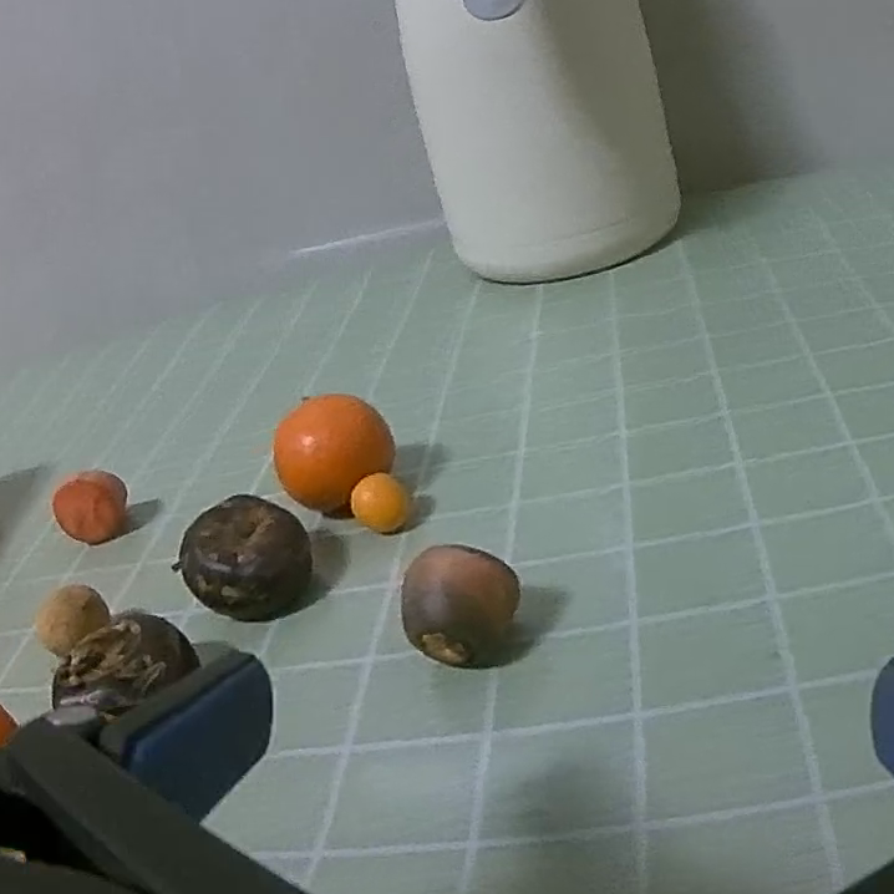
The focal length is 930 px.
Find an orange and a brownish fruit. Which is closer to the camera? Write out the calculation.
Orange: pixel (331, 438), depth ≈ 30.8 cm
Brownish fruit: pixel (462, 597), depth ≈ 23.1 cm
Compare the depths: 23.1 < 30.8
Closer to the camera: brownish fruit
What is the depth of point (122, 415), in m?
0.463
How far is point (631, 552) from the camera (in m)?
0.272
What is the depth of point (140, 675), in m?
0.228
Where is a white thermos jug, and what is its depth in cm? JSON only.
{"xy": [511, 136], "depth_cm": 44.0}
